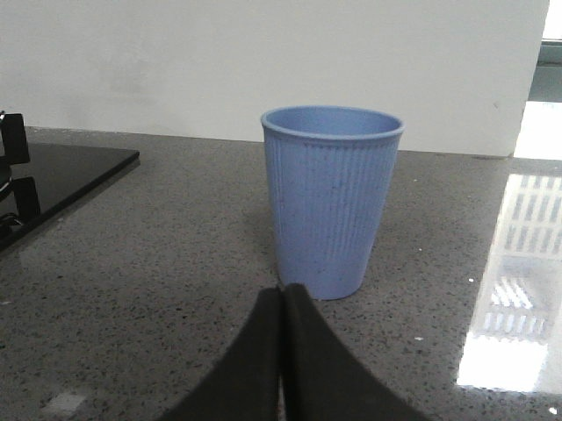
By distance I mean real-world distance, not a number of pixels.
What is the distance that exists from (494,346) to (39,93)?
63.6 cm

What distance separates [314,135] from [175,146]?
372mm

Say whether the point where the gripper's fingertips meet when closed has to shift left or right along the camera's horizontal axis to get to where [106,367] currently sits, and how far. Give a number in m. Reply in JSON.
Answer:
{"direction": "left", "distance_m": 0.087}

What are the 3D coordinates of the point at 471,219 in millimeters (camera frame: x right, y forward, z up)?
(167, 387, -16)

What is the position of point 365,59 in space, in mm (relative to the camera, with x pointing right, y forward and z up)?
(100, 533, 176)

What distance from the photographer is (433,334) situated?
241 millimetres

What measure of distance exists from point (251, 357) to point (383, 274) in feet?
0.75

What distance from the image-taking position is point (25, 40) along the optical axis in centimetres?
58.5

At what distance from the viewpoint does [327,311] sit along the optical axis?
25.5 cm

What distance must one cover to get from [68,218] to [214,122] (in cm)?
27.6

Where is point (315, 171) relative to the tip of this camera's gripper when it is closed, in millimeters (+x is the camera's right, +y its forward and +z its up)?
(15, 105, 47)

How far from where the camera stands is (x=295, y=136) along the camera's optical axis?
0.22 meters

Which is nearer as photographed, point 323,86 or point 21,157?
point 21,157

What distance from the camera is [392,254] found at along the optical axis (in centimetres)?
32.1

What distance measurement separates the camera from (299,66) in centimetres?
54.8

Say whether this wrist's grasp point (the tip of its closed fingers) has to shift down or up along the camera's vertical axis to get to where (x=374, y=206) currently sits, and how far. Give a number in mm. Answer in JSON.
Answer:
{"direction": "up", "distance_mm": 29}

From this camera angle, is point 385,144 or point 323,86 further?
point 323,86

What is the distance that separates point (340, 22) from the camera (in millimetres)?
522

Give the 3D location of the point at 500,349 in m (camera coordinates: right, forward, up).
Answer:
(0.116, 0.233, -0.079)

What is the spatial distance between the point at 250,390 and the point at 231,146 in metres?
0.51

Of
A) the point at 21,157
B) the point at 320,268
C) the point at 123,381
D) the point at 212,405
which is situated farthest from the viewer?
the point at 21,157

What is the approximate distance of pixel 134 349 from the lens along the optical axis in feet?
0.72

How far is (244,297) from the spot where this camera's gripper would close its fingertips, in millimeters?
151

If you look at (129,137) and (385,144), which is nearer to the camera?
(385,144)

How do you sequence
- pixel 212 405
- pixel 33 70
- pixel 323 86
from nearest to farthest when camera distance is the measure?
1. pixel 212 405
2. pixel 323 86
3. pixel 33 70

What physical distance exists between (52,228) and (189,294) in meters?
0.15

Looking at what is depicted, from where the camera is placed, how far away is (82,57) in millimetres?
581
